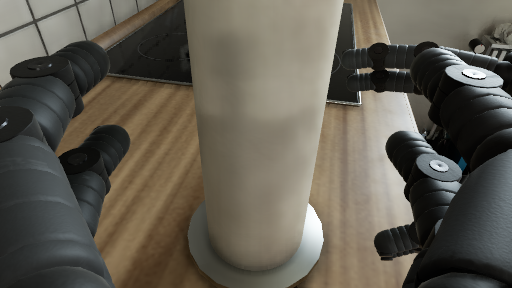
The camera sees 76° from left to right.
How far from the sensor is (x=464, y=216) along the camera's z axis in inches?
2.24

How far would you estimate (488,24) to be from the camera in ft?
4.660

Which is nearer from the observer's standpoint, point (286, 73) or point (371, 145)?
point (286, 73)

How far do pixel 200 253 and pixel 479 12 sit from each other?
1.635 metres

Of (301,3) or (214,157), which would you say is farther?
(214,157)

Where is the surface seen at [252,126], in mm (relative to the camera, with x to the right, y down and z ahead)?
(-2, -10, 189)

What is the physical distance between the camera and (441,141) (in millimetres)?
1351

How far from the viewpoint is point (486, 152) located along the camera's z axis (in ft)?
0.250

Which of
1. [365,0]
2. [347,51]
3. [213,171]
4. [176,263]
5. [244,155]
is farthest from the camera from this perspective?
[365,0]

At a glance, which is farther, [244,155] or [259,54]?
[244,155]

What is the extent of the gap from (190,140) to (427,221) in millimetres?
362

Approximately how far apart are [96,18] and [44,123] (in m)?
0.686

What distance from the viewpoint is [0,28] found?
0.467 meters

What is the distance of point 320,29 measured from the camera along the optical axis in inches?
6.48

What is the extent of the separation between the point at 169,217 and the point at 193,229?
3.6 cm

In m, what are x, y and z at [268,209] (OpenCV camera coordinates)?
(0.009, 0.047, 0.233)

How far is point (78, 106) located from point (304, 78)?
4.40 inches

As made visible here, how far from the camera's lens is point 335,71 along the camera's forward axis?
0.603m

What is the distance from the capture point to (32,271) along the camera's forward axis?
45mm

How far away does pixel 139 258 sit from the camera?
29.6cm

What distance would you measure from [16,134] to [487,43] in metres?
1.711

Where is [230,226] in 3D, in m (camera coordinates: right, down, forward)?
(-0.020, 0.063, 0.252)

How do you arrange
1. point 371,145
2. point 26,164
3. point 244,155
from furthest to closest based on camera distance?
point 371,145 > point 244,155 > point 26,164
